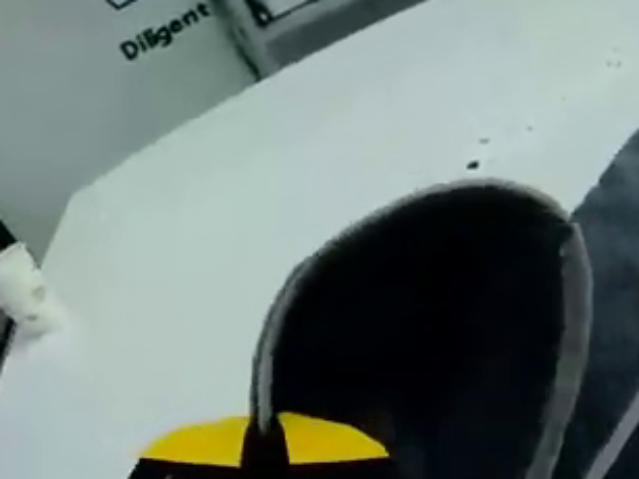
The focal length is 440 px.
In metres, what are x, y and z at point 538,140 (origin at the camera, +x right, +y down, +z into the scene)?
(0.172, -0.074, 0.309)

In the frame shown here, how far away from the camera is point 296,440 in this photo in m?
0.089

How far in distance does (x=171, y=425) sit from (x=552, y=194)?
10.91 inches

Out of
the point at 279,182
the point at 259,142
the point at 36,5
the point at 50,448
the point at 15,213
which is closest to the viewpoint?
the point at 50,448

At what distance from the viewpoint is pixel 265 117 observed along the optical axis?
0.621 metres

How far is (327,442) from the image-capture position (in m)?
0.089

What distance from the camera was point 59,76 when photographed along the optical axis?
1.965m

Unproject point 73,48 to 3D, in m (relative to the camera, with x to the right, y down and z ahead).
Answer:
(-1.295, -1.028, 1.952)

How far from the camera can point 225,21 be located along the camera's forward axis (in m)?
2.200

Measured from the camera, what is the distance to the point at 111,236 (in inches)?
20.13

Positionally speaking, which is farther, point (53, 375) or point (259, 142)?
point (259, 142)

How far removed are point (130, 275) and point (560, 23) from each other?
605 mm

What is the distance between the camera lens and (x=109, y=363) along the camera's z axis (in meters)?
0.307

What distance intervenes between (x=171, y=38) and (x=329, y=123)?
6.812 ft

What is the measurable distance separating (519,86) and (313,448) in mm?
408

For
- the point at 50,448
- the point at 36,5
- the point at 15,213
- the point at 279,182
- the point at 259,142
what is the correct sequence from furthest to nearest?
the point at 15,213, the point at 36,5, the point at 259,142, the point at 279,182, the point at 50,448

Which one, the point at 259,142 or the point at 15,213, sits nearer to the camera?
the point at 259,142

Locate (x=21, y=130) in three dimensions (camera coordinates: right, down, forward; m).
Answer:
(-1.590, -0.587, 1.943)

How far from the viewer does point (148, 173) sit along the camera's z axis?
2.153 feet

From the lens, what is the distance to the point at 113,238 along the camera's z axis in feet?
1.645

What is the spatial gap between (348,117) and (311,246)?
0.219 m

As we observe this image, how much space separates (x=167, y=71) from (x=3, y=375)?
220.9cm
